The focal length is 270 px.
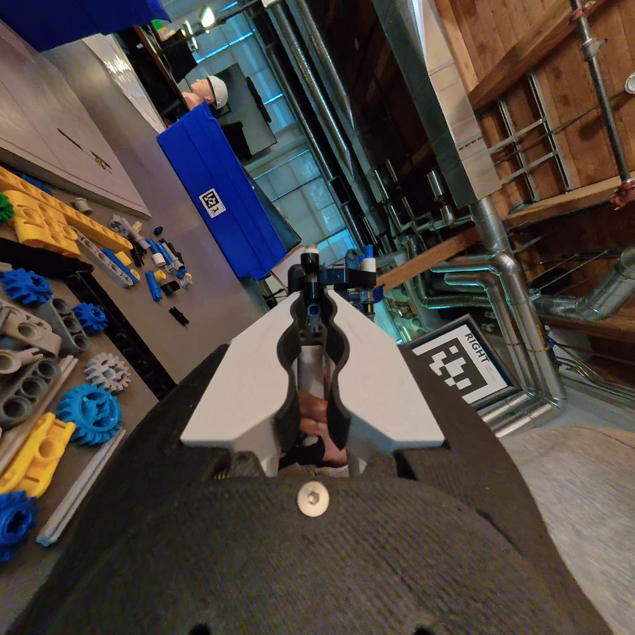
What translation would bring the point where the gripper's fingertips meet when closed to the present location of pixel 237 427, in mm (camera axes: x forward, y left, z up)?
(-86, 20, -42)

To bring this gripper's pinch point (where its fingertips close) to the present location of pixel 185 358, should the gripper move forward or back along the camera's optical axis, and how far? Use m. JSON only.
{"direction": "forward", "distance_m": 0.028}

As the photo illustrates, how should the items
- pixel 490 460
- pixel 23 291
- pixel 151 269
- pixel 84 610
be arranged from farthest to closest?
pixel 151 269 → pixel 23 291 → pixel 490 460 → pixel 84 610

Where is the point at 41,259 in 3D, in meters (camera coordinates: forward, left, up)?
(0.105, 0.109, 0.023)

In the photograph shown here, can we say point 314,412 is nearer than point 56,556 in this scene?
No

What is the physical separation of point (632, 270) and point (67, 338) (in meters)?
2.639

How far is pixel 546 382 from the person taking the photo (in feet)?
8.254

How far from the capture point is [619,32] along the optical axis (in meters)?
1.744

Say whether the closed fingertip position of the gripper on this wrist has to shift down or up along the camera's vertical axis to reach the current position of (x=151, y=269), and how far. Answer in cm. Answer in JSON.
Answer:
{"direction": "up", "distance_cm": 2.2}

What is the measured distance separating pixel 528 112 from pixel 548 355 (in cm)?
227.1

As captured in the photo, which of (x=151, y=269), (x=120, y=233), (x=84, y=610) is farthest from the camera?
(x=151, y=269)

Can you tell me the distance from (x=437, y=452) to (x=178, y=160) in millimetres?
555

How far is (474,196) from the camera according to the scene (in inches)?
97.00

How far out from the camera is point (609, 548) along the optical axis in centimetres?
17.2

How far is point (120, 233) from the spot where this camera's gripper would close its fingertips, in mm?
142

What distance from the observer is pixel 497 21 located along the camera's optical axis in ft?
7.719

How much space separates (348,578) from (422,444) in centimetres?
3.2

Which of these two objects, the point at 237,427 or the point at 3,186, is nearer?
the point at 237,427

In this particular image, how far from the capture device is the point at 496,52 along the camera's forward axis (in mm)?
2492

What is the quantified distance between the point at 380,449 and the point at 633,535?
246 mm

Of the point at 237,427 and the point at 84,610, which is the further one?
the point at 237,427

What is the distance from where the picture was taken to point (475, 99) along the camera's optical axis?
8.077 feet

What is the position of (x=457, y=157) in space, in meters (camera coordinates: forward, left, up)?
(2.412, -1.271, 1.447)

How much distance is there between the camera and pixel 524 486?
0.056 meters

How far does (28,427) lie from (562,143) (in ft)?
11.795

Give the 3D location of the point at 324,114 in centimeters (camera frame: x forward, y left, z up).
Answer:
(489.1, -12.4, 372.5)

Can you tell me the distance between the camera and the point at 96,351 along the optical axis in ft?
0.381
